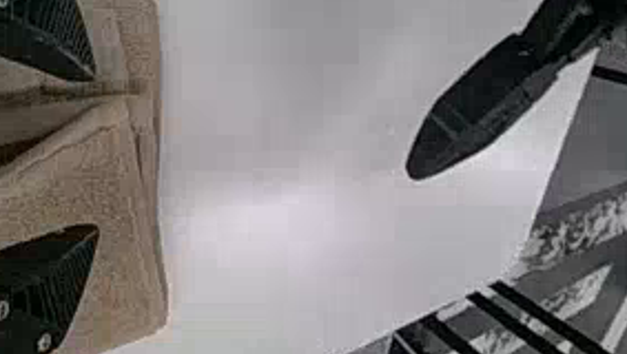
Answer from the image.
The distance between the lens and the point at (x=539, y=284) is 3272 mm.
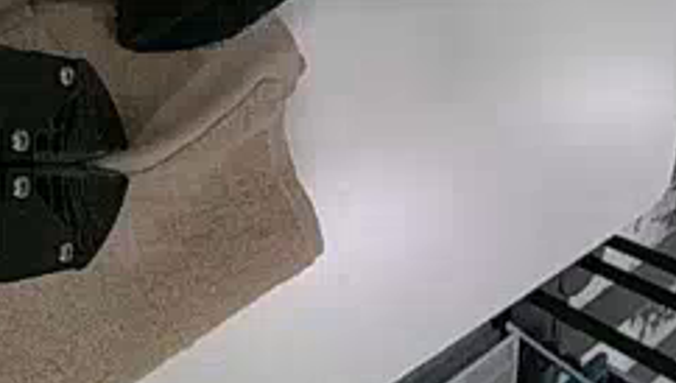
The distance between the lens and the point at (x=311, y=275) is 391 mm.
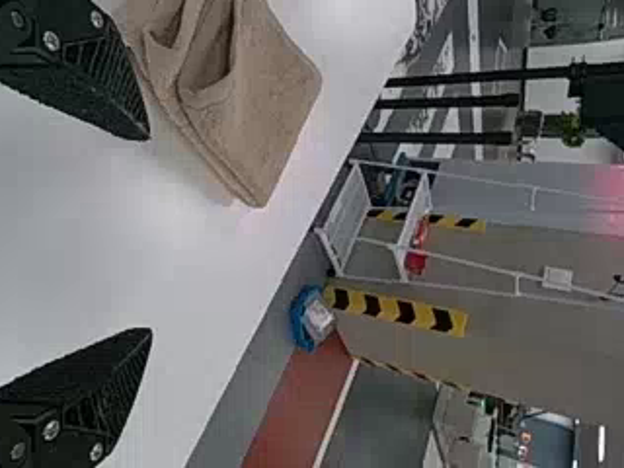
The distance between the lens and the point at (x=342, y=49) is 621 mm.
